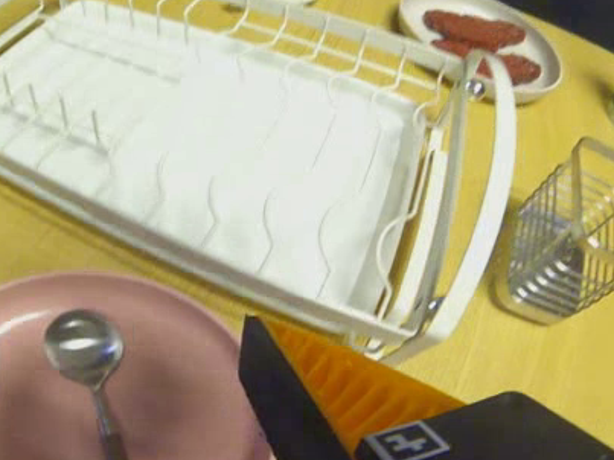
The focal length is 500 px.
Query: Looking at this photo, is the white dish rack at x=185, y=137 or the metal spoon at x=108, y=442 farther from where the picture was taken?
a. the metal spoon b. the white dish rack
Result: b
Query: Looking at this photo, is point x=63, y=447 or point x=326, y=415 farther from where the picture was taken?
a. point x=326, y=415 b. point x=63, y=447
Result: b
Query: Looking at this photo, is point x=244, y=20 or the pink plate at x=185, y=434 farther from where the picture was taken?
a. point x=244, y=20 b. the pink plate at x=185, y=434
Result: a
